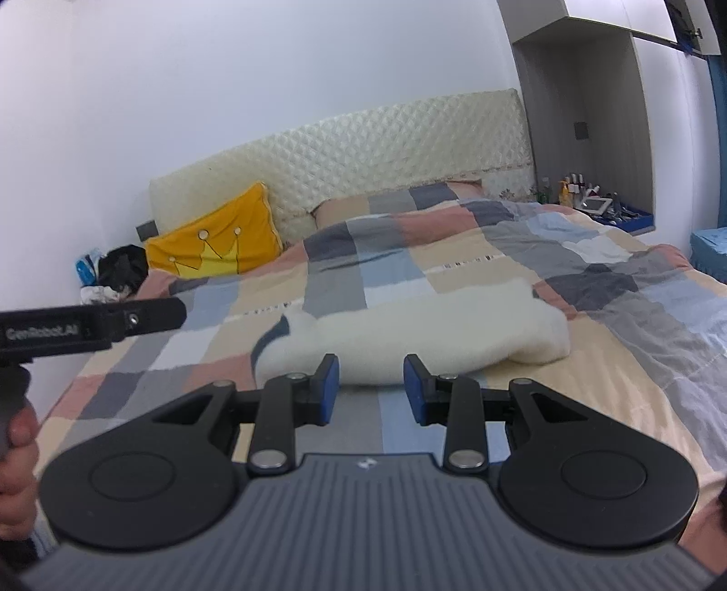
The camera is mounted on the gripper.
[request] i need the depth for the spot at (90, 174)
In feet, please. Round it. Write numbers in words.
[reply] Four feet
[request] What's the range from the camera to the spot at (389, 198)? In feet, please. Round it. Write numbers in words.
[reply] Four feet
[request] Would the spot at (628, 231) be more than 7 feet from the camera in this shot?
[reply] No
[request] So is the spot at (356, 165) further from the camera than 3 feet, would you say?
[reply] Yes
[request] Quick one: depth of the spot at (183, 212)? In feet, please. Round it. Write numbers in words.
[reply] Four feet
[request] Distance, the spot at (530, 147) to the spot at (356, 165)? In feet, please. Round it. Write numbers in words.
[reply] Three feet
